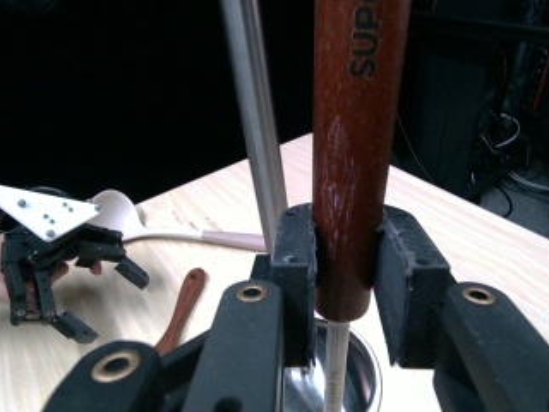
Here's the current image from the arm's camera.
> Of point (x=241, y=67) and point (x=494, y=109), is the latter farther from the camera?
yes
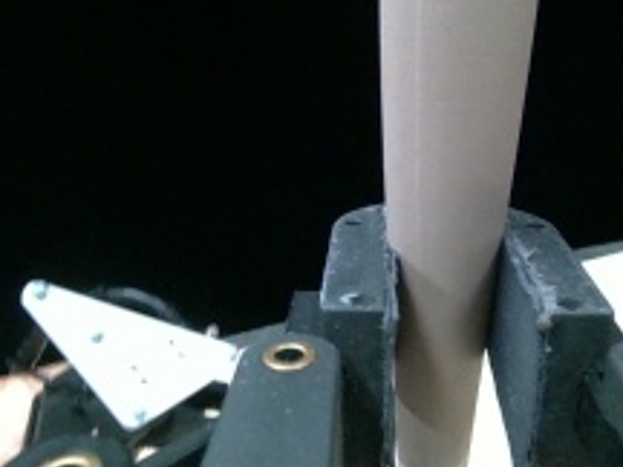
> Of point (x=425, y=183) and point (x=67, y=272), is the latter farther from the camera?
yes
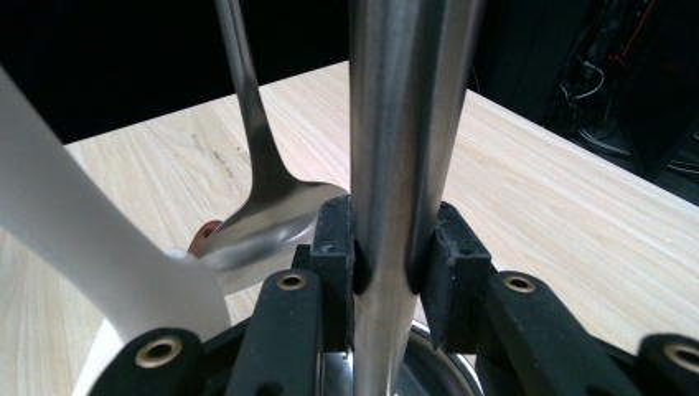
> Of point (x=294, y=33) and point (x=427, y=358), is the latter farther from the camera?
no
